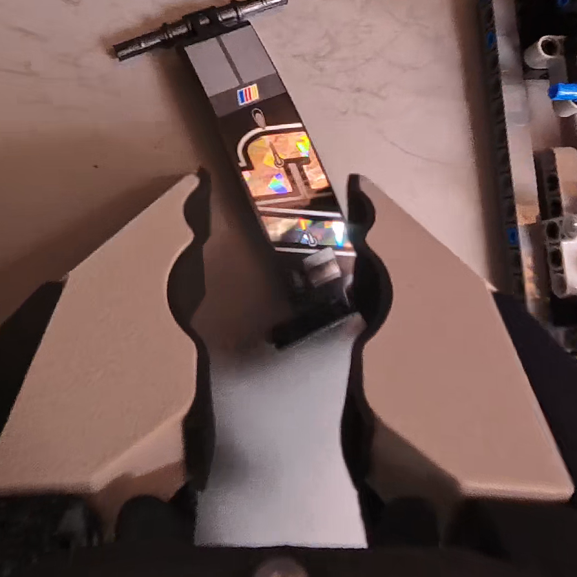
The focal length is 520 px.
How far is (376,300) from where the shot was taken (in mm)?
100

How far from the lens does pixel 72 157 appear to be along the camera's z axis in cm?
14.8

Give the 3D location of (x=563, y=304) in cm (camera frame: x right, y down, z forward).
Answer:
(8.0, 0.3, 15.4)

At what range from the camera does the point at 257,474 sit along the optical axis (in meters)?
0.16

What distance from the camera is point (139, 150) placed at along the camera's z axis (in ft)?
0.50

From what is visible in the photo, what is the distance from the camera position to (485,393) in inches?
3.01

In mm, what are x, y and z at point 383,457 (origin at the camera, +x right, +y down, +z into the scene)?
(13, 22, 74)

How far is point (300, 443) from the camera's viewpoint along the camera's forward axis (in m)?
0.16

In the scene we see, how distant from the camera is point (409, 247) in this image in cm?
10.3

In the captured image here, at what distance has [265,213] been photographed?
144mm

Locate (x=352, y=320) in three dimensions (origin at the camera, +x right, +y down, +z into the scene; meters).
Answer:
(0.020, 0.008, 0.161)

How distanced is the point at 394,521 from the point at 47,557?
0.04 metres

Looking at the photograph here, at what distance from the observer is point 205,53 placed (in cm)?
14.4
